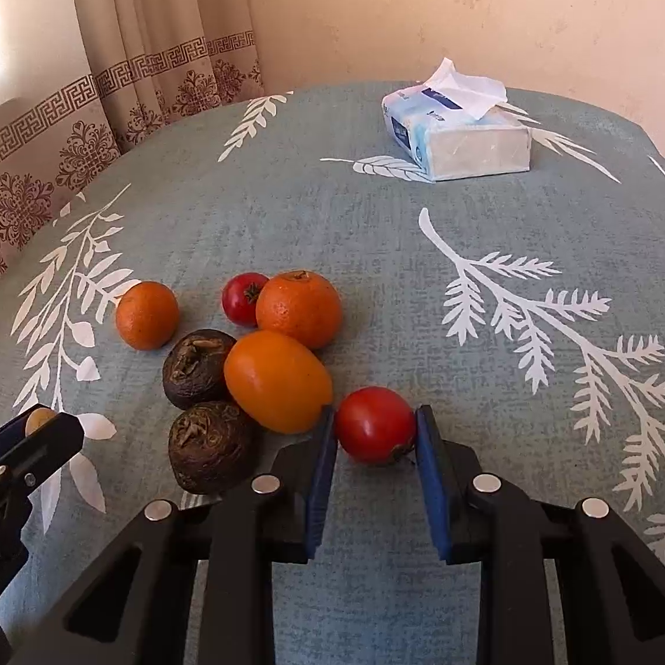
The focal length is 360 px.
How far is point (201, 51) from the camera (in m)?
0.518
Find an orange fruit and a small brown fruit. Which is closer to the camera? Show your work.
Orange fruit: at (296, 304), depth ≈ 14.6 cm
Small brown fruit: at (212, 441), depth ≈ 11.8 cm
Compare the depths: 11.8 < 14.6
Answer: small brown fruit
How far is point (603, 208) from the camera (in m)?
0.222
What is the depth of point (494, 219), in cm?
21.6
